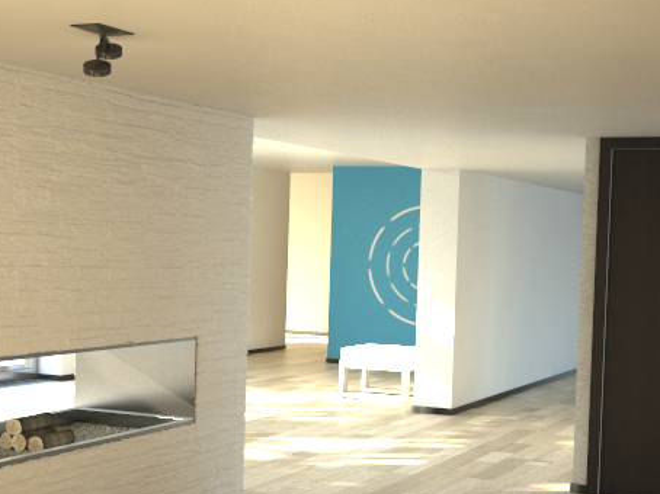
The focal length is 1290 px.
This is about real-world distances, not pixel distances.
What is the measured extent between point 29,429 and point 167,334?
74 cm

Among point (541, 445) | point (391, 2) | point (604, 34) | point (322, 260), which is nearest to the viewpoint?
point (391, 2)

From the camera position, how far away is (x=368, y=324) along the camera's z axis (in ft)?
46.6

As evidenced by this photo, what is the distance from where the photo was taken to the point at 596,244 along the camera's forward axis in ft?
23.1

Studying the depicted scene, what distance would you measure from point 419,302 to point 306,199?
8.57 metres

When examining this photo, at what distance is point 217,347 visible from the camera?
244 inches

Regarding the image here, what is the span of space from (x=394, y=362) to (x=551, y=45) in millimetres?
7189

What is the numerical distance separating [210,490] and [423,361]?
4354 mm

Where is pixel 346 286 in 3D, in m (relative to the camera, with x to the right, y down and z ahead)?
(0.18, 0.45, 14.32)

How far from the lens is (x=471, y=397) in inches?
421

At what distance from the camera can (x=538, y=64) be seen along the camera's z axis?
14.3 ft

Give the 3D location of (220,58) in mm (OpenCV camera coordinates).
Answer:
(-375, -641, 4415)

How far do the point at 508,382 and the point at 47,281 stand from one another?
7.37 m

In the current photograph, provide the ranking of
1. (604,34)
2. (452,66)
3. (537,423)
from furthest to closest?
(537,423) → (452,66) → (604,34)

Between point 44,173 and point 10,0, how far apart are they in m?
1.53

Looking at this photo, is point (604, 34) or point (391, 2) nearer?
point (391, 2)

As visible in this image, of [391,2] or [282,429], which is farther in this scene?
[282,429]

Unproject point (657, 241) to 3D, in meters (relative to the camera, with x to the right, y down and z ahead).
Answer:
(1.75, -0.02, 6.95)

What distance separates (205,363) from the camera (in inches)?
240

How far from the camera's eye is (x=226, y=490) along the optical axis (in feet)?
20.7

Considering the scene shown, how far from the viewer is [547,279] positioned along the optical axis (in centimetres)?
1286

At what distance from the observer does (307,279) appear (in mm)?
18741

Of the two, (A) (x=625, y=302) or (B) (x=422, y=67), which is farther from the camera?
(A) (x=625, y=302)
